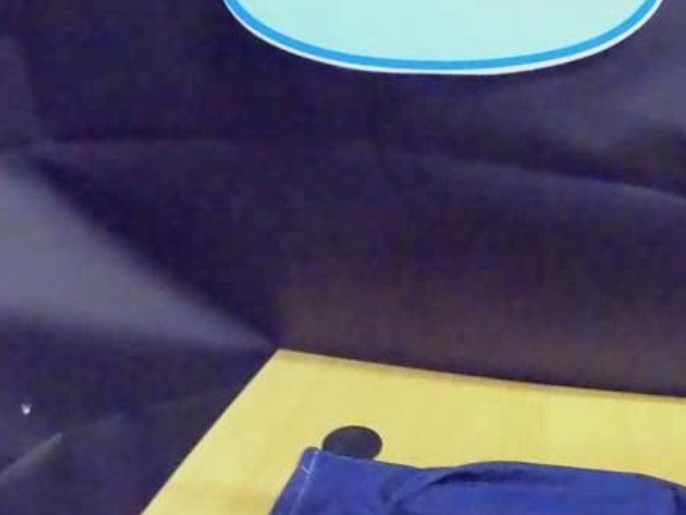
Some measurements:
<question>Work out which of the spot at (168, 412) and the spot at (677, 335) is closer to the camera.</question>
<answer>The spot at (677, 335).</answer>
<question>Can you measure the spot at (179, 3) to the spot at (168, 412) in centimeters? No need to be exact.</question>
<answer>48 centimeters.</answer>
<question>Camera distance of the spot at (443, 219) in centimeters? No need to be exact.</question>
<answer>36 centimeters.</answer>
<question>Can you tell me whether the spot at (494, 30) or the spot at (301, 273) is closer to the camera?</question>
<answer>The spot at (494, 30).</answer>
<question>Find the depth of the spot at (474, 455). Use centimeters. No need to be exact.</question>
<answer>39 centimeters.</answer>
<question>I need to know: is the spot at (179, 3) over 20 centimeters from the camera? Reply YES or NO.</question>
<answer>YES.</answer>
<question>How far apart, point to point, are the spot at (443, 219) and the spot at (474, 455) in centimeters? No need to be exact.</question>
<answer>24 centimeters.</answer>
